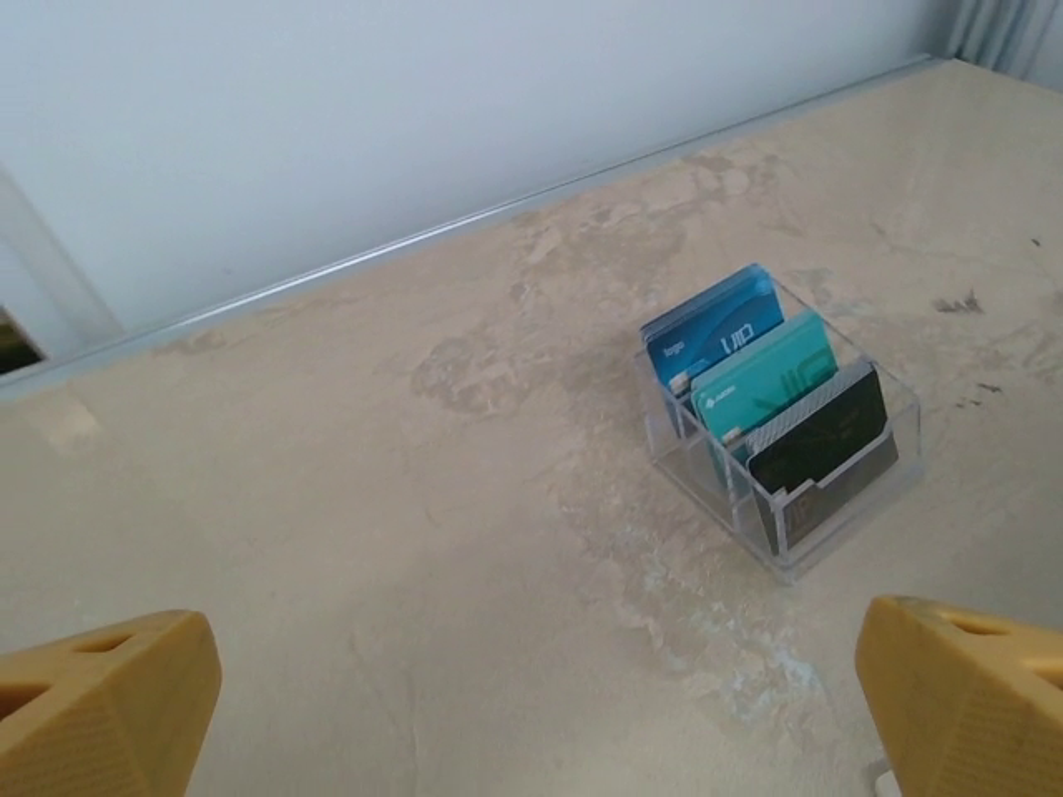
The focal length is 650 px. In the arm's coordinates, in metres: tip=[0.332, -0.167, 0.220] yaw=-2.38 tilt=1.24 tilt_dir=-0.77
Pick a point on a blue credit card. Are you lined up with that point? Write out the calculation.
Blue credit card: pixel (715, 341)
Spot straight below the gripper: below the image
Error right in the image ≈ 0.083 m
Error up in the image ≈ 0.214 m
Image right, in the arm's axes = (cos(yaw), sin(yaw)) = (cos(-2.38), sin(-2.38)) = (-0.724, -0.690)
Image up, in the arm's axes = (-sin(yaw), cos(yaw)) = (0.690, -0.724)
Move = error right · image right + error up · image up = 0.083 · (-0.724, -0.690) + 0.214 · (0.690, -0.724) = (0.088, -0.212) m
New position = tip + move = (0.332, -0.167) + (0.088, -0.212) = (0.420, -0.379) m
Length of the move = √(0.088² + (-0.212)²) = 0.230 m
Lined up (within 0.02 m)? 0.230 ≥ 0.02, so no
